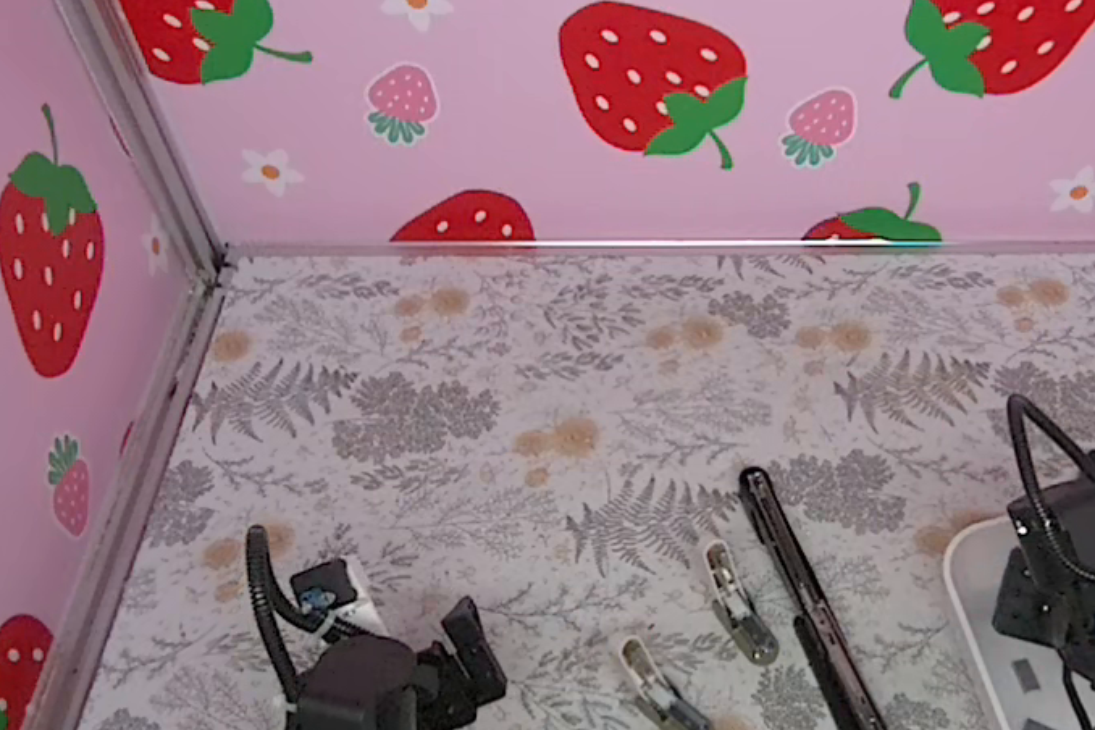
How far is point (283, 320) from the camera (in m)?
1.186
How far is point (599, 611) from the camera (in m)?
0.980
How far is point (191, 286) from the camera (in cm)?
126.7
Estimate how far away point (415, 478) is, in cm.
106.5
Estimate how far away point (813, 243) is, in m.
1.282
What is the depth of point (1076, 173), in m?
1.211
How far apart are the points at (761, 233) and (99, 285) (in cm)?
64.4
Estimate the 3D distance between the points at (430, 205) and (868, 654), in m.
0.646
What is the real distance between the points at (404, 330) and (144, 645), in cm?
37.3
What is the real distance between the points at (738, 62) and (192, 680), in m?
0.712
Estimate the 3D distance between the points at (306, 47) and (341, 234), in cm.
23.3
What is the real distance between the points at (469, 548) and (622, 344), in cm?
26.3
